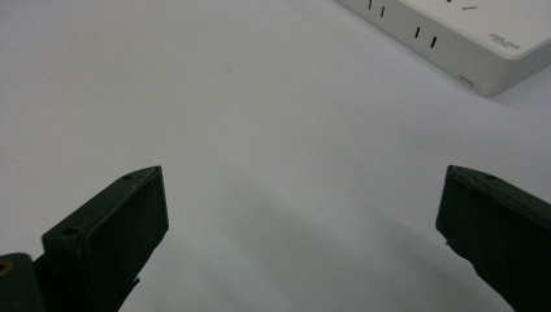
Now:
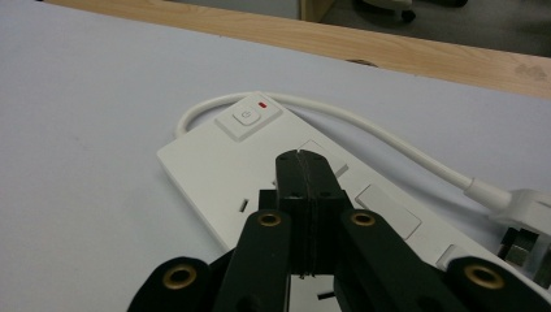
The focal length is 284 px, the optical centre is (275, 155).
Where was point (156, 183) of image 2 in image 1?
out of view
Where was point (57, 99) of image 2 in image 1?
out of view
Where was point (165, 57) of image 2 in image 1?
out of view
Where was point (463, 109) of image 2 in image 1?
out of view
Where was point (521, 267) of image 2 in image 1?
out of view
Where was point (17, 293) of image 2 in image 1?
[199, 12]
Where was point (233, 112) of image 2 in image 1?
out of view
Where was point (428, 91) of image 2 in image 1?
out of view
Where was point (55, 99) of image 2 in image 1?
out of view
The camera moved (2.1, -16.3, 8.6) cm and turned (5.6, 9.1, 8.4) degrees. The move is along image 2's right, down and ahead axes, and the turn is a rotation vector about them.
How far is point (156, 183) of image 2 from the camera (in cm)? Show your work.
In image 1: out of view, so can't triangulate
Depth by eye ~ 19.3 cm
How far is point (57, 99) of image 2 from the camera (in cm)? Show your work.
In image 1: out of view, so can't triangulate
Depth by eye ~ 26.5 cm
